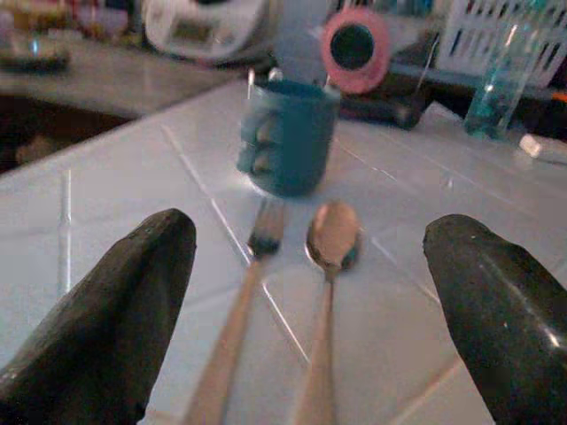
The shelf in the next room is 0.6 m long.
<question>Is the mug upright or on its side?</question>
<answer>Upright</answer>
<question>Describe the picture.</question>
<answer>A fork and a spoon lie side by side on a pale tiled surface in front of a teal mug, with dark gripper fingers at both sides and blurry items in the background.</answer>
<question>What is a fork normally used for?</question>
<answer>It is used for picking up and eating food.</answer>
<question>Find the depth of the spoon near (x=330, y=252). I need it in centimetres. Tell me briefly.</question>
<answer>The distance from the camera to the spoon near (x=330, y=252) is 22.9 centimeters.</answer>
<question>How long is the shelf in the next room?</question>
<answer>The shelf in the next room is 0.6 m long.</answer>
